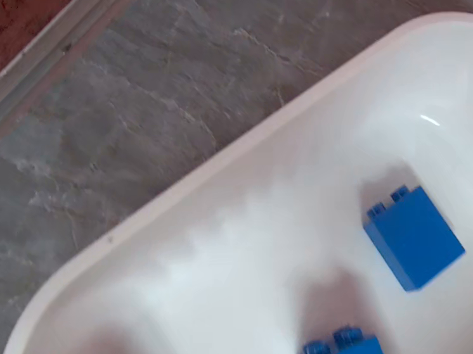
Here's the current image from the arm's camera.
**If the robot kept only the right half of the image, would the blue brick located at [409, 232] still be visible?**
yes

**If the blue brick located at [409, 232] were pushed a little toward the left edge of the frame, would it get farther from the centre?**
no

